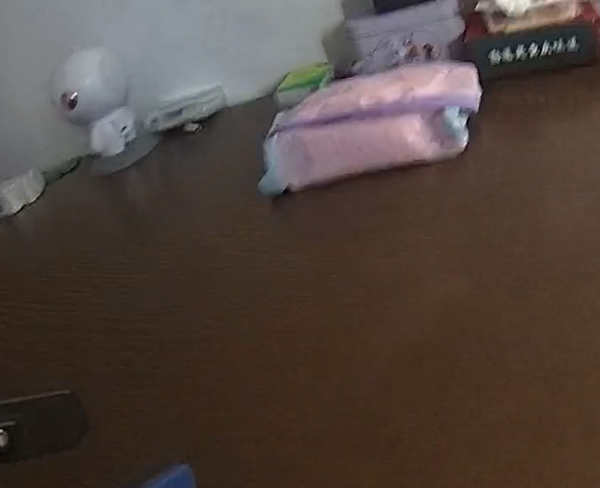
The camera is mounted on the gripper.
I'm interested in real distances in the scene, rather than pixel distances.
how far between the point at <546, 91> and the point at <44, 349>
No need to be exact. Reply in plain English. Best guess: 39 cm.
Estimate the distance from the camera to the point at <467, 386>. No need to be exact. Reply in plain English. 23 cm from the camera.
Who is nearer to the camera, the point at <546, 91> or the point at <166, 107>? Reply in plain English. Pretty sure it's the point at <546, 91>.
